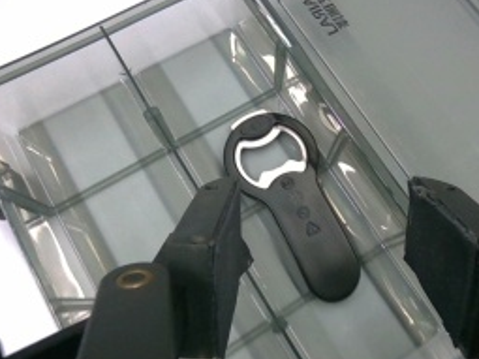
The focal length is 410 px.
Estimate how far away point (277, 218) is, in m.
0.187
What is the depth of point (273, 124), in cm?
20.3
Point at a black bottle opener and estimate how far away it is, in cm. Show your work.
Location: (286, 188)
Opposite edges: (245, 119), (358, 279)
Size in the image = √((358 − 245)² + (279 − 119)²) = 196 px
Physical size ≈ 9.3 cm
Depth = focal length × physical size ÷ size in the image = 410 × 9.3 ÷ 196 = 19.5 cm
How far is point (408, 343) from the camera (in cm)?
18.5
